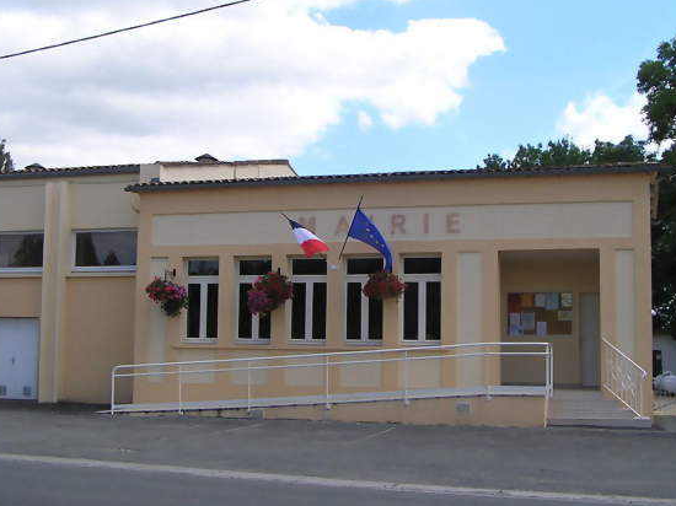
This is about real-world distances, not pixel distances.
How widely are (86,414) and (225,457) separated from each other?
7.17m

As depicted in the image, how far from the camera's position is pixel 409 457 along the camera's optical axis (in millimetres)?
12200

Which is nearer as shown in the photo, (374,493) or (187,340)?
(374,493)

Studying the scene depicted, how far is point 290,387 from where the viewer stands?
1785 cm

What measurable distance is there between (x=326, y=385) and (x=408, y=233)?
330 centimetres

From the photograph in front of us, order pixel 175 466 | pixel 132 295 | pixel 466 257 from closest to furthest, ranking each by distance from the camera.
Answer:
pixel 175 466 → pixel 466 257 → pixel 132 295

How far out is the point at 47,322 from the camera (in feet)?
69.1

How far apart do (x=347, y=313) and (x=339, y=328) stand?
35 centimetres

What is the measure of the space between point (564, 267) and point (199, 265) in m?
7.66

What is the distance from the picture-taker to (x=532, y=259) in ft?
60.4

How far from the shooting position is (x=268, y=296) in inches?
697

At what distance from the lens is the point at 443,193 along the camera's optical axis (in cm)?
1731

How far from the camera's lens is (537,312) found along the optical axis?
739 inches

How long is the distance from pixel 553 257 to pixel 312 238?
4942 mm

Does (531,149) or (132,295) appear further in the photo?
(531,149)

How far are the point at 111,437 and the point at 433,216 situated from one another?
23.6 ft

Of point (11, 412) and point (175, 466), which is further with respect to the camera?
point (11, 412)

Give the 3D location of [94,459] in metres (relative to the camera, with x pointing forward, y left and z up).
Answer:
(12.18, 3.29, -2.79)

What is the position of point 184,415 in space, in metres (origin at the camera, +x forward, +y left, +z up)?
(18.02, 3.05, -3.25)

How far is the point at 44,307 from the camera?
69.2 feet

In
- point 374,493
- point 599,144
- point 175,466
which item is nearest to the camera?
point 374,493

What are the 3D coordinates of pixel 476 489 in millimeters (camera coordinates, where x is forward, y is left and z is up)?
(9977, -1530, -2618)

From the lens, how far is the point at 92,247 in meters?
21.4
